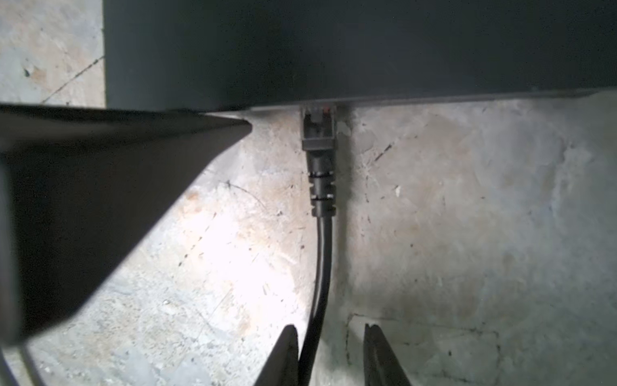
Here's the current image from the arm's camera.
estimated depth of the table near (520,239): 3.5 in.
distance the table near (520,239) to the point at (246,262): 4.0 in.
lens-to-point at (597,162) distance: 3.3 in.
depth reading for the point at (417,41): 2.9 in.
